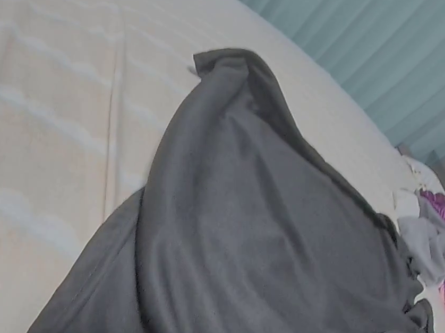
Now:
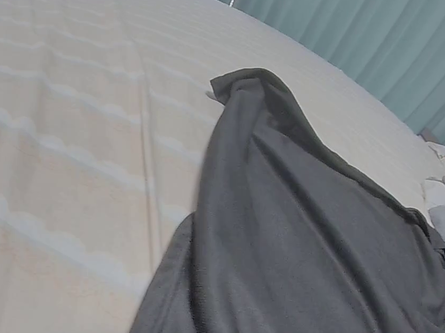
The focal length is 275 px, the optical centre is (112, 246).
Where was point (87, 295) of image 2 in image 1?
[27, 259]
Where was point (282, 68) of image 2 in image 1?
[270, 55]
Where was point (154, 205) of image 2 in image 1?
[112, 170]
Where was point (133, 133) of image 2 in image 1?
[101, 94]
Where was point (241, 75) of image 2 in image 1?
[226, 53]
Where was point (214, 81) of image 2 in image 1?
[198, 56]
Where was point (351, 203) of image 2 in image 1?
[320, 198]
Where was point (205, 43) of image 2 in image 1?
[194, 20]
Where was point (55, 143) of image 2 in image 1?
[14, 95]
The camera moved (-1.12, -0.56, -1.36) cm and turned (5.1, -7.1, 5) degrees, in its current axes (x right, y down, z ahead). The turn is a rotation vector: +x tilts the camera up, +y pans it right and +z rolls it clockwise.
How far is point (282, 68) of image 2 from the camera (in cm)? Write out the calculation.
Same point in image 1: (270, 55)
Lens distortion: too large to triangulate
Depth ≈ 49.6 cm
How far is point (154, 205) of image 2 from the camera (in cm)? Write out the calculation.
Same point in image 1: (112, 170)
Lens distortion: small
Corrected for the turn = (112, 170) rotated by (-5.1, 7.1, -5) degrees = (140, 194)
Disparity in x = 140 − 154 = -14 px
Pixels from centre = 140 − 112 = 28 px
Depth = (focal length × move right − pixels from centre × move ahead) ÷ disparity = (275 × (-1.12) − 28 × (-1.36)) ÷ (-14) = (-308 − (-38.08)) ÷ (-14) = -269.92 ÷ (-14) = 19.3 cm
